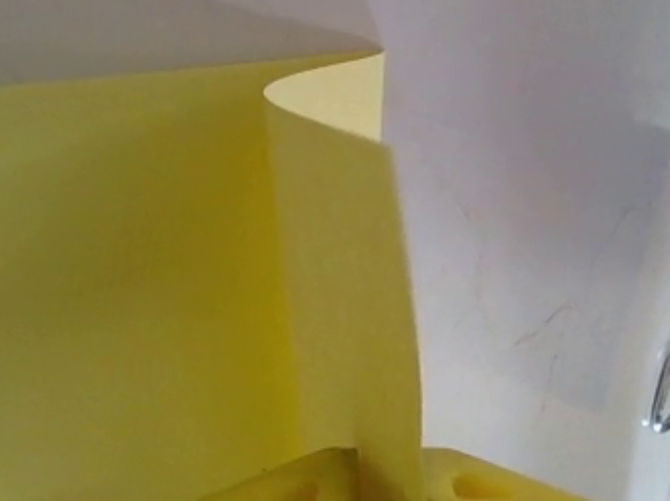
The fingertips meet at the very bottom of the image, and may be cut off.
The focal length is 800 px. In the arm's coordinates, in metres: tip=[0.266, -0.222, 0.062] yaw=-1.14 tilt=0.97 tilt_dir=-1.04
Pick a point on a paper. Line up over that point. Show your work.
Paper: pixel (72, 274)
Going straight down, the gripper lands at: (132, 367)
Offset right in the picture ≈ -0.007 m
Offset up in the picture ≈ 0.019 m
Picture right, in the arm's axes = (cos(yaw), sin(yaw)) = (cos(-1.14), sin(-1.14)) = (0.418, -0.909)
Picture up, in the arm's axes = (-sin(yaw), cos(yaw)) = (0.909, 0.418)
Move = offset right · picture right + offset up · picture up = -0.007 · (0.418, -0.909) + 0.019 · (0.909, 0.418) = (0.014, 0.014) m
Goal = tip + move = (0.266, -0.222) + (0.014, 0.014) = (0.280, -0.208) m
Length of the move = √(0.014² + 0.014²) = 0.01980 m
Lined up before moving (within 0.02 m)? 0.01980 < 0.02, so yes
